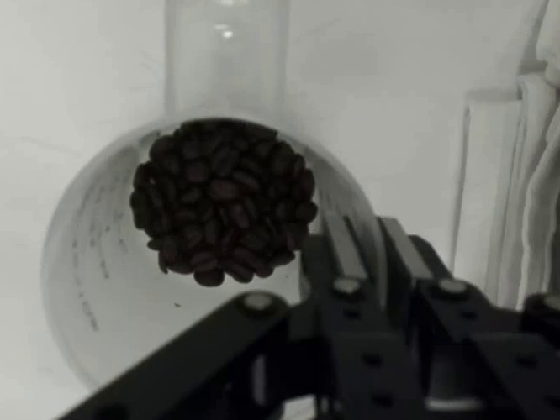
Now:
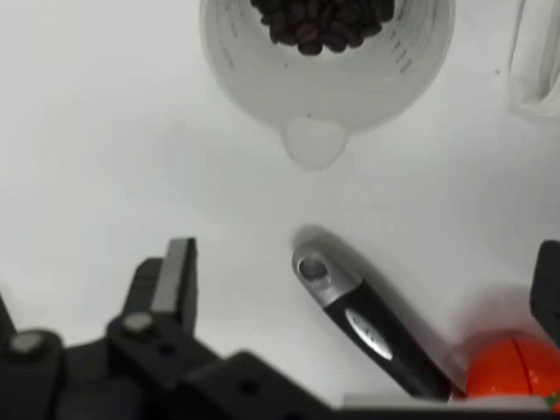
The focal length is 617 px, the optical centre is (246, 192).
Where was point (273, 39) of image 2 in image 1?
[163, 268]
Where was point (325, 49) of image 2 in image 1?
[228, 279]
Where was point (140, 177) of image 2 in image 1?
out of view
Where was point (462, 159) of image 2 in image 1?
hidden
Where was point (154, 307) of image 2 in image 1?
on the gripper
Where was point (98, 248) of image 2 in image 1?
out of view
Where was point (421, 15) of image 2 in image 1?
hidden
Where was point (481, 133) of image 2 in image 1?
hidden
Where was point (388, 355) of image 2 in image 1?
out of view
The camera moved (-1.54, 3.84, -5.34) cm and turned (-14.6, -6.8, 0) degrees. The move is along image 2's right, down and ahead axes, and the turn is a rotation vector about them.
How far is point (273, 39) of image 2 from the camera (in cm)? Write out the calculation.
Match in image 1: (163, 268)
Lens distortion: small
Without the rotation = (163, 268) rotated by (14.6, 6.8, 0) degrees = (237, 110)
Parallax in y = 110 - 39 = 71 px
Pixels from centre = 110 - 192 = -82 px
Depth = (focal length * move down - pixels from centre * move ahead) / parallax = (617 * 3.84 - (-82) * (-5.34)) / 71 = (2369.28 - 437.88) / 71 = 1931.4 / 71 = 27.2 cm
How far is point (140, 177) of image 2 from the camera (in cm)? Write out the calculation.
Match in image 1: out of view, so can't triangulate
Depth: about 33.3 cm
